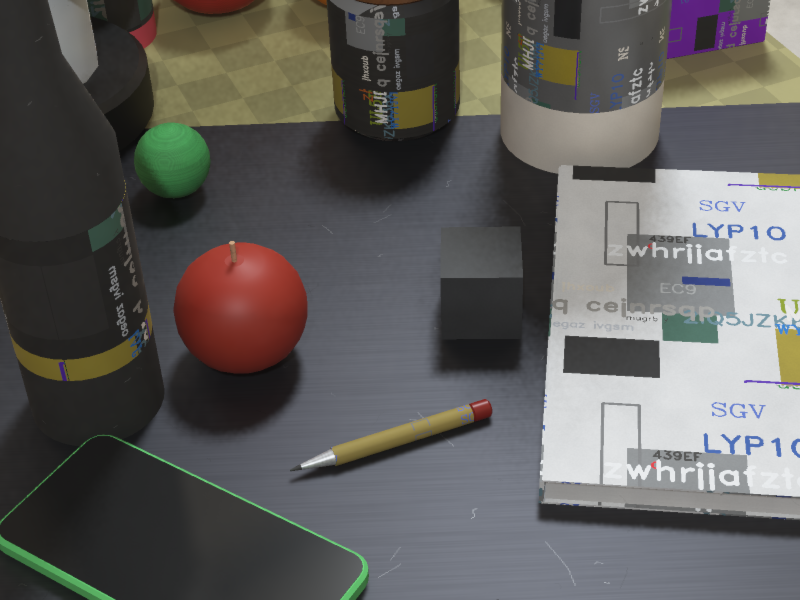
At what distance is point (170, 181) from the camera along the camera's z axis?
2.501 feet

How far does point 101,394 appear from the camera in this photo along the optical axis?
63.1 cm

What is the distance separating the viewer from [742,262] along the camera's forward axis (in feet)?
2.32

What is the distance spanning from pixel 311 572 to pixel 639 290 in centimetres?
21.7

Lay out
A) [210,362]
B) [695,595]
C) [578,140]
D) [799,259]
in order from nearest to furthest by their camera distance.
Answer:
[695,595], [210,362], [799,259], [578,140]

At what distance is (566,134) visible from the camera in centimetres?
77.3

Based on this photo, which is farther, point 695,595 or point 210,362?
point 210,362

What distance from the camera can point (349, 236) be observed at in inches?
29.76

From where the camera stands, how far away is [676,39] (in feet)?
2.85

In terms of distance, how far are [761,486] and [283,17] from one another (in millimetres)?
469

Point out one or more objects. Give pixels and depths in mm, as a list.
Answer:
- block (481, 283): 671 mm

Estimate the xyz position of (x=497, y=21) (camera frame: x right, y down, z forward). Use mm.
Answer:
(60, -173, 915)

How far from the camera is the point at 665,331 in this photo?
672mm

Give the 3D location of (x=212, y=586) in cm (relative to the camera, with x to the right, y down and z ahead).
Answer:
(-7.3, 11.2, 57.8)

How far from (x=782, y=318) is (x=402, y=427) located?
184 millimetres

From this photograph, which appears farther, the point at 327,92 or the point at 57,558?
the point at 327,92

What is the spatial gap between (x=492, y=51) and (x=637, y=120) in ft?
0.47

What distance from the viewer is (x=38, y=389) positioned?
634mm
